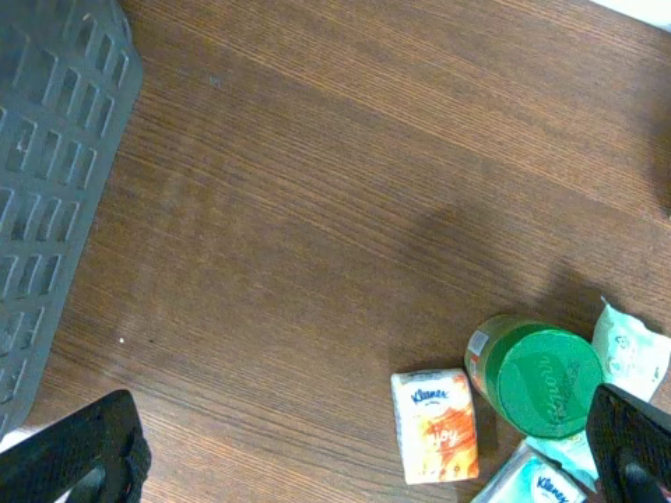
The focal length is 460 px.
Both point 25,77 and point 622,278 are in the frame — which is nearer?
point 25,77

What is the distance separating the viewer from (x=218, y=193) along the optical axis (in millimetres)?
358

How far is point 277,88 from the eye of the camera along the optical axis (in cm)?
35.9

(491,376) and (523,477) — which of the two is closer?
(491,376)

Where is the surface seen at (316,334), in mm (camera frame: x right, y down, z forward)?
(-14, 64, 350)

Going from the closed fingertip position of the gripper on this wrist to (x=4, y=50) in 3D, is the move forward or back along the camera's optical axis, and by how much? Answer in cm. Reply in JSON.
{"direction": "forward", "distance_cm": 12.2}

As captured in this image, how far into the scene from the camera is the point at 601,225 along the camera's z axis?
13.48 inches

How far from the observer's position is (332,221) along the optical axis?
0.353 metres

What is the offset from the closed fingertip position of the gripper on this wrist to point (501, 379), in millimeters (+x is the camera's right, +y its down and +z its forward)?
(92, 42, 167)

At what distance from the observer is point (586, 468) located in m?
0.311

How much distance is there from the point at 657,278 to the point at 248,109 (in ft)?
1.145

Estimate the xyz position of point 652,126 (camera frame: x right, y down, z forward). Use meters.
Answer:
(0.253, -0.100, 0.343)

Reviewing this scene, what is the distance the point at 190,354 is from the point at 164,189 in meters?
0.129

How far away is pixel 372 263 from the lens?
35.0 centimetres

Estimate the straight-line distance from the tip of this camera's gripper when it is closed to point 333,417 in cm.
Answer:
26.9

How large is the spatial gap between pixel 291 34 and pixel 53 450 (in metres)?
0.351

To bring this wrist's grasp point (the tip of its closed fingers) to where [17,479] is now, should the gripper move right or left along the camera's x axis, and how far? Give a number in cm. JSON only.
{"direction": "left", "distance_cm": 5.1}

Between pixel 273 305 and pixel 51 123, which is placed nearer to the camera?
pixel 51 123

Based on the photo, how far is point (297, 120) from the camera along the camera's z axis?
0.357 m

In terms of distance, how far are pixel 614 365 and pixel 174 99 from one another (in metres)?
0.376

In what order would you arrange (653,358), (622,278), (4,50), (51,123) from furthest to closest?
1. (622,278)
2. (653,358)
3. (51,123)
4. (4,50)

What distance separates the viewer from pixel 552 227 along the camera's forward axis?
0.344 m

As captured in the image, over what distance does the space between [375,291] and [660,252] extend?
0.750ft

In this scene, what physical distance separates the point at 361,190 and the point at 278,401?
6.85 inches

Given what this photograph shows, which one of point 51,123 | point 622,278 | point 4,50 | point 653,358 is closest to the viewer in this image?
point 4,50

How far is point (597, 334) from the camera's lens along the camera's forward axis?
304 millimetres

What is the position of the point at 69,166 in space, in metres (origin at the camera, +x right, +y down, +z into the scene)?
(-0.169, -0.054, 0.300)
